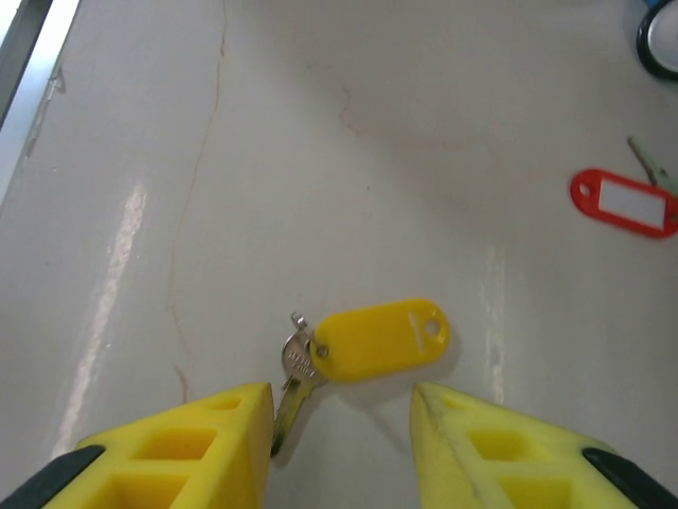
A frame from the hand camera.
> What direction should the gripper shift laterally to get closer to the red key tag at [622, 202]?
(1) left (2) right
2
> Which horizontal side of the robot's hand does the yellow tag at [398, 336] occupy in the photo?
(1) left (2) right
2
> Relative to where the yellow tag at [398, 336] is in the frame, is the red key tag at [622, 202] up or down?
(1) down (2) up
2
